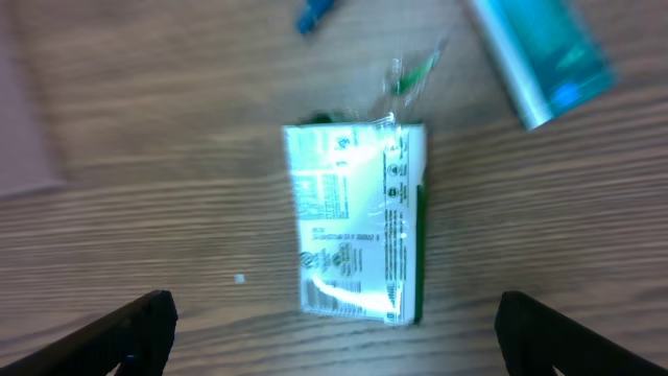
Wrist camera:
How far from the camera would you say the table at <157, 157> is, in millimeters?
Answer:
189 mm
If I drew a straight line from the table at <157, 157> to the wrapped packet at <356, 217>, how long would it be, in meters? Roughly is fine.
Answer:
0.12 m
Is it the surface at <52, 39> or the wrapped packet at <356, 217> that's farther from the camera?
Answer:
the surface at <52, 39>
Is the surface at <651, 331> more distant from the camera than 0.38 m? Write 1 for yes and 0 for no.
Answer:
0
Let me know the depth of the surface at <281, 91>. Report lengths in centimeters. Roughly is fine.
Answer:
17 cm
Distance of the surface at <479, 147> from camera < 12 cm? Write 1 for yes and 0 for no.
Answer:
0
